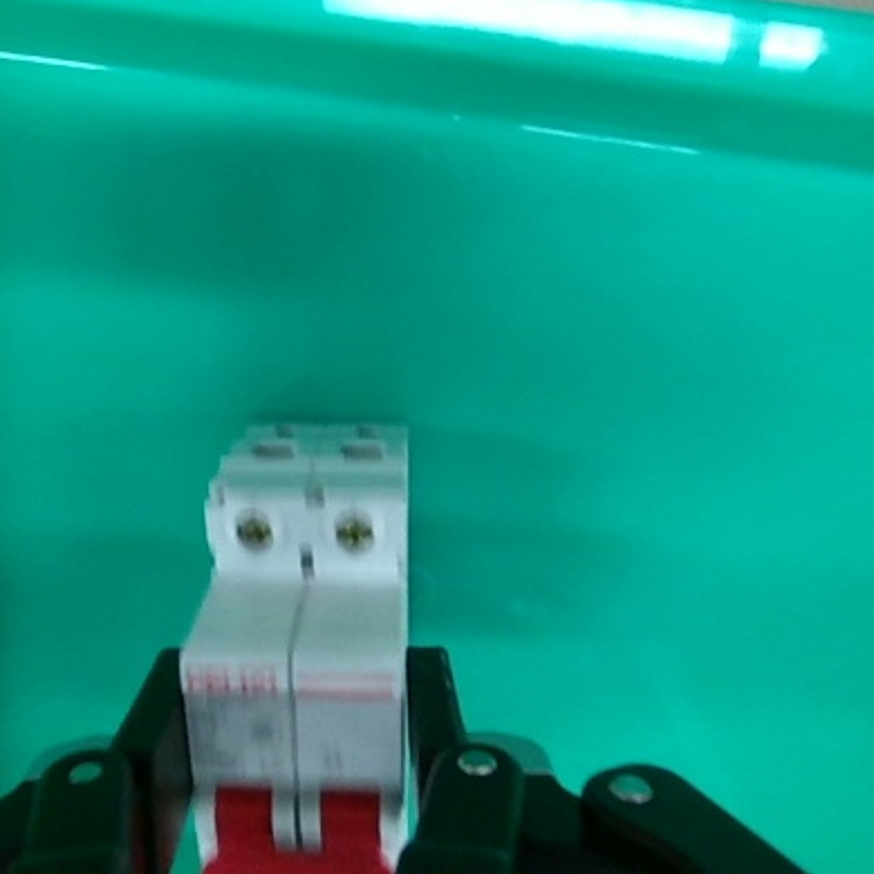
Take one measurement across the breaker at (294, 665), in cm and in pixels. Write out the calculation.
Real size: about 3.5 cm
Endpoints: (182, 665), (404, 665)
Size in the image = 404 - 182 = 222 px
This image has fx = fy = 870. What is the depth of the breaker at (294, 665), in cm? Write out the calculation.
Distance from the camera = focal length * real size / size in the image = 870 * 3.5 / 222 = 13.7 cm
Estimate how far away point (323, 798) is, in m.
0.140
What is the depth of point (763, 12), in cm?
13.6
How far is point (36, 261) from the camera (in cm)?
18.3
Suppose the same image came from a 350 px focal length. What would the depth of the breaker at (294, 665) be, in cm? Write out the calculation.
Distance from the camera = focal length * real size / size in the image = 350 * 3.5 / 222 = 5.5 cm
